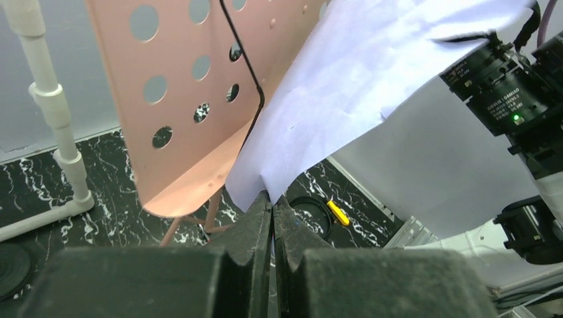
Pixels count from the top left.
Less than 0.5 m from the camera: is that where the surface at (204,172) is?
Yes.

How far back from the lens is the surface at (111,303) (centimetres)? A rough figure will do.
3 cm.

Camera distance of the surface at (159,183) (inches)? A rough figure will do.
10 in.

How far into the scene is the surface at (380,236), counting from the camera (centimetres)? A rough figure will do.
82 cm.

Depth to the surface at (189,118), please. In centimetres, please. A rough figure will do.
24 cm.

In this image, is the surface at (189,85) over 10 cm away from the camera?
Yes.

